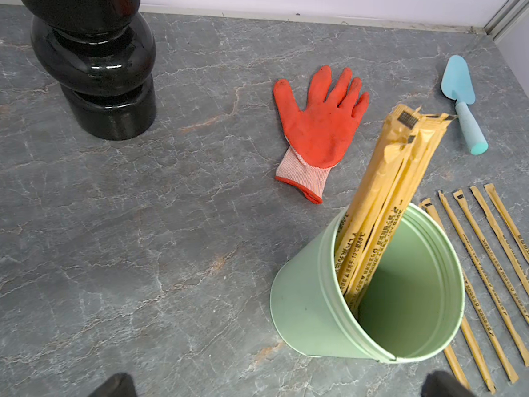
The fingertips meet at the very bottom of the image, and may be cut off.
Query: Check whether the end effector's approach axis comes within 4.2 centimetres of the mint-green cup. (Y/N)
Result: N.
Query: how do i move the hand so it points straight at the red glove, left/right and up/down
A rough figure will do. Reply in plain English.
Result: 6 centimetres right and 1 centimetre up should do it.
Query: Quick check: fingertips to the red glove, along the approach axis, how far? A rough figure will do. Reply in plain English.
Result: Something like 37 centimetres.
Query: If we only count the gripper's forward direction, how far is the mint-green cup from the fingertips? A rough figure will do. Reply in plain English.
Result: The mint-green cup: 10 centimetres.
